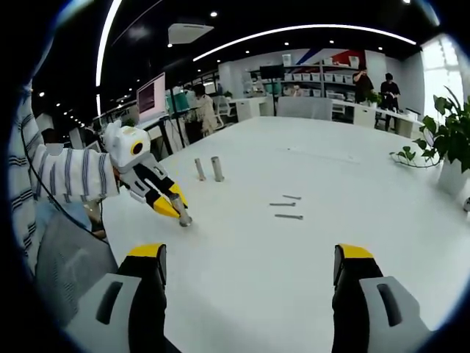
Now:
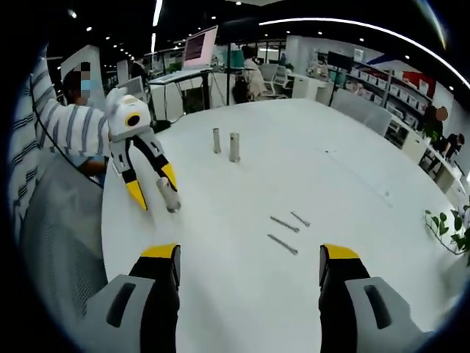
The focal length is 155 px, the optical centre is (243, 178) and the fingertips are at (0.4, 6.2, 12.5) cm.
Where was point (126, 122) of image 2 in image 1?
[132, 151]
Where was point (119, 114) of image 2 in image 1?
[123, 144]
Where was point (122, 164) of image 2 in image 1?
[140, 189]
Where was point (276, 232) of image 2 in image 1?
[279, 211]
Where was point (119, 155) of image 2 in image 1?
[134, 182]
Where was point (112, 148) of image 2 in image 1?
[124, 179]
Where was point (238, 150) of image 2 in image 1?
[220, 171]
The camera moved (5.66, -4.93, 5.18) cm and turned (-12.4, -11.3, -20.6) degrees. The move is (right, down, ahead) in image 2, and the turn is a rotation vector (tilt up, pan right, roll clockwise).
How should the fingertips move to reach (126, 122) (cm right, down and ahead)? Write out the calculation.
In image 1: (132, 151)
Lens distortion: too large to triangulate
Estimated depth ≈ 17.4 cm
Right of the camera ≈ -17.7 cm
Down from the camera ≈ -8.6 cm
From the fingertips = (right, down, depth) - fingertips = (-17.7, -8.6, 17.4) - (0.4, 6.2, 12.5) = (-18.1, -14.8, 4.9) cm
Between the fingers? no
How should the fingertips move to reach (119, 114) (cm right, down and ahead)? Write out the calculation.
In image 1: (123, 144)
Lens distortion: too large to triangulate
Estimated depth ≈ 16.0 cm
Right of the camera ≈ -18.5 cm
Down from the camera ≈ -9.6 cm
From the fingertips = (right, down, depth) - fingertips = (-18.5, -9.6, 16.0) - (0.4, 6.2, 12.5) = (-18.9, -15.8, 3.5) cm
Between the fingers? no
